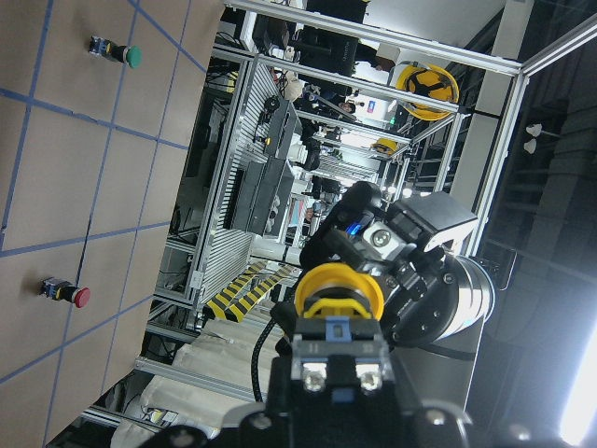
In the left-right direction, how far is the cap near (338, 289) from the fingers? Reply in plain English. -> The horizontal offset in the image from the tool tip to the cap near (338, 289) is 0.4 centimeters right.
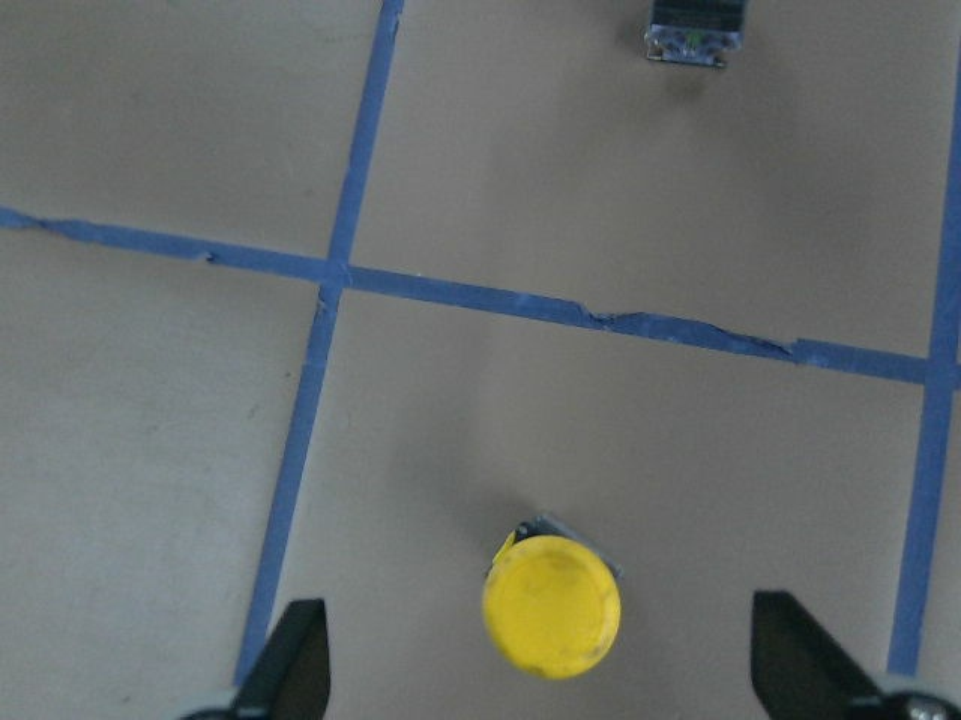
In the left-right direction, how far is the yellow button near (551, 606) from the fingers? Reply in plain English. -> The horizontal offset in the image from the tool tip to the yellow button near (551, 606) is 0.9 centimeters right.
